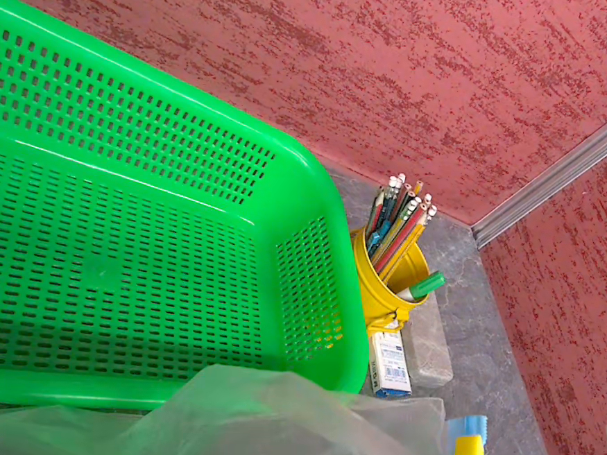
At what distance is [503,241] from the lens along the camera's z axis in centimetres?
88.5

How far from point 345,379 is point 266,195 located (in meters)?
0.215

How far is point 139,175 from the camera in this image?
1.565 ft

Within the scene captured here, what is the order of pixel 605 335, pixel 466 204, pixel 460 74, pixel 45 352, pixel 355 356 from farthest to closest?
pixel 466 204 > pixel 605 335 > pixel 460 74 > pixel 355 356 > pixel 45 352

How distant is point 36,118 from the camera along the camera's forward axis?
0.430 metres

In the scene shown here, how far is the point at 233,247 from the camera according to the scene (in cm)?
50.4

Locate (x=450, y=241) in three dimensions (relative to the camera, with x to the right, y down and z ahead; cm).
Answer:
(26.4, 2.3, 80.0)

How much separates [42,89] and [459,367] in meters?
0.536

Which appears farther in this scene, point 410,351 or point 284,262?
point 410,351

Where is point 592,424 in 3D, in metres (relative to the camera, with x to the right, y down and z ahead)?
(0.465, 0.296, 0.652)

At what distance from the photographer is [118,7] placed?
21.47 inches

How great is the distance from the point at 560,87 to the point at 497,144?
4.87 inches

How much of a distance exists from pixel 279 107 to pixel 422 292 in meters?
0.317

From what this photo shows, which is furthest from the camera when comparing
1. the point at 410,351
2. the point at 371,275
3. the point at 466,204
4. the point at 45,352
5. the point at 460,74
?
the point at 466,204

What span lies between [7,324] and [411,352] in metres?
0.379

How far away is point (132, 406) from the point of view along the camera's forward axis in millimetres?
281

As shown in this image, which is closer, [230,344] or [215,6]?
[230,344]

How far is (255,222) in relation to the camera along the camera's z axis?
20.92 inches

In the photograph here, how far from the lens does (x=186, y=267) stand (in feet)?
1.503

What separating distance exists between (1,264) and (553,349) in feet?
2.490

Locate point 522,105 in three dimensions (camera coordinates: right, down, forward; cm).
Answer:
(33.5, -17.4, 68.1)

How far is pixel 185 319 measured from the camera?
16.90 inches

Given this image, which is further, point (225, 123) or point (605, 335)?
point (605, 335)
